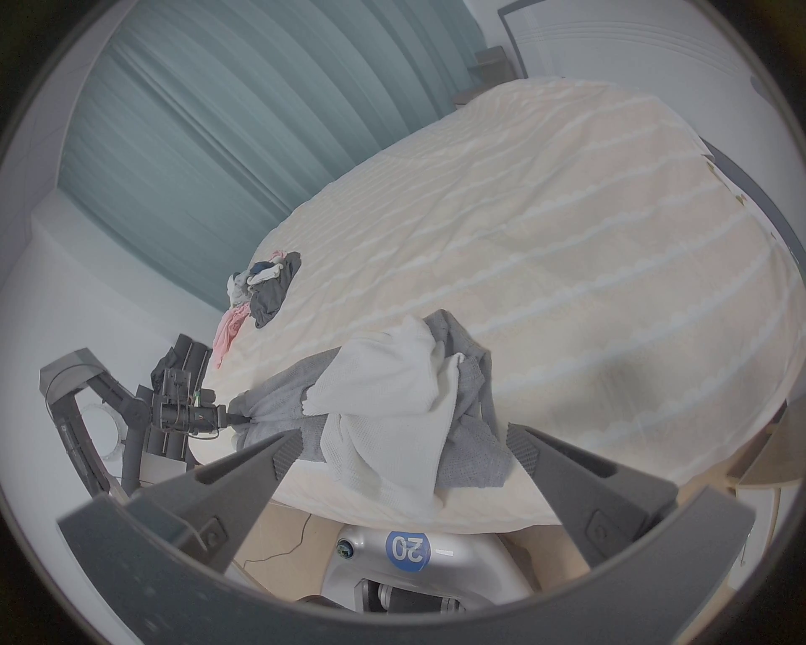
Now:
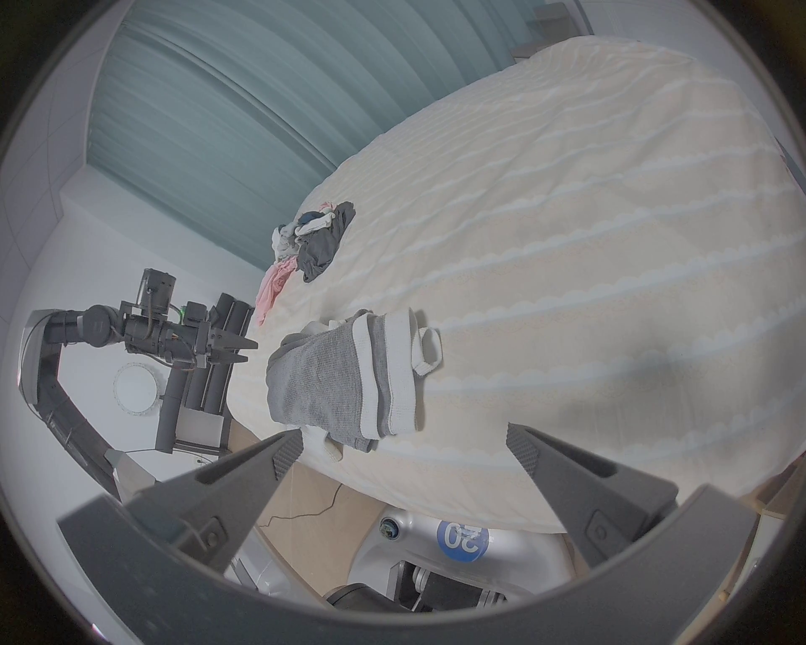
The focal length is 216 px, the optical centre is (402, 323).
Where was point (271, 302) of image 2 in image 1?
[227, 346]
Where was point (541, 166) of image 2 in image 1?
[442, 224]
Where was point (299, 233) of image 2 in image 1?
[250, 283]
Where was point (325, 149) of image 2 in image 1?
[281, 194]
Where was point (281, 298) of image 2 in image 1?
[236, 342]
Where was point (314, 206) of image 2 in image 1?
[267, 253]
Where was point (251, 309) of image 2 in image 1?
[209, 351]
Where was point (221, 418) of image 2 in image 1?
[183, 464]
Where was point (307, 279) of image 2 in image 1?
[259, 325]
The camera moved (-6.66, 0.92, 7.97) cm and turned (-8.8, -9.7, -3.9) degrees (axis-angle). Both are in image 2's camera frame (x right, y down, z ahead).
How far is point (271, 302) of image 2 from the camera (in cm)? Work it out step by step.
In image 1: (227, 346)
Lens distortion: too large to triangulate
Estimated depth ≈ 78.5 cm
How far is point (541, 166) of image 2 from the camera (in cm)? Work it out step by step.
In image 1: (442, 224)
Lens distortion: too large to triangulate
Estimated depth ≈ 25.6 cm
